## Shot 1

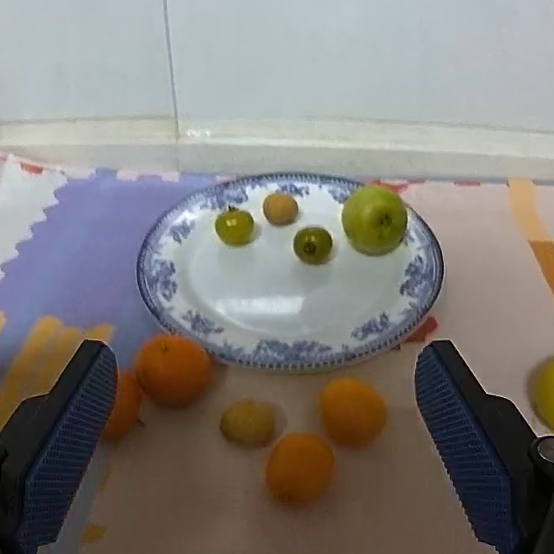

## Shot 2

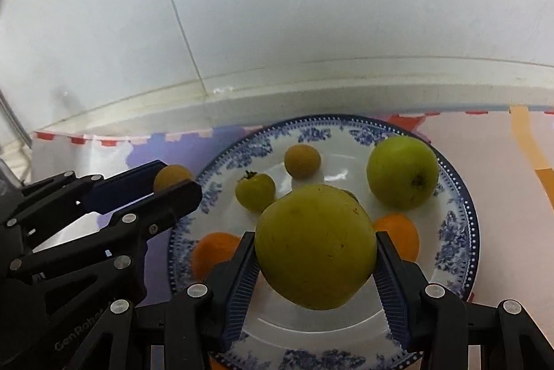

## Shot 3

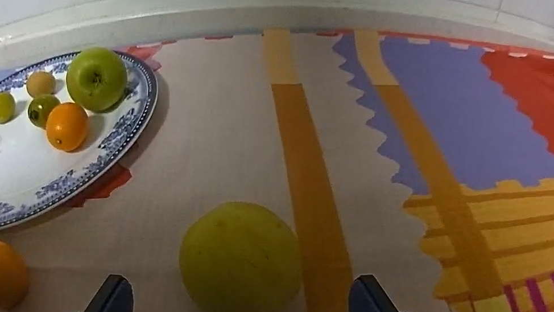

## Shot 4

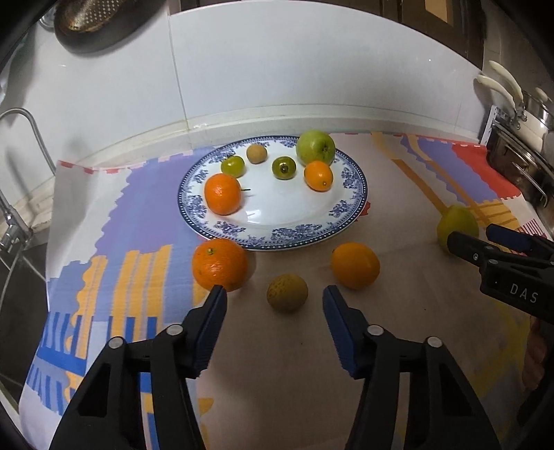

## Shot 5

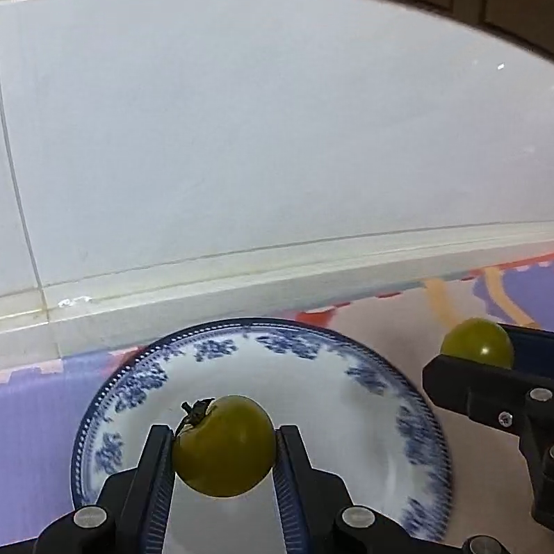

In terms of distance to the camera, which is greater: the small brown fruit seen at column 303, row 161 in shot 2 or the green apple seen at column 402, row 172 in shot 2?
The small brown fruit
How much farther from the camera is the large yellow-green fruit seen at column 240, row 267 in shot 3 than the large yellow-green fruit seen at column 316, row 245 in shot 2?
3.1 centimetres
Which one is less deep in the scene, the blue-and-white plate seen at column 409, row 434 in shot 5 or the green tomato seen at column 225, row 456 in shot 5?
The green tomato
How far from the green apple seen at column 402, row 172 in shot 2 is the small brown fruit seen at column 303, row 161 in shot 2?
Approx. 7.8 centimetres
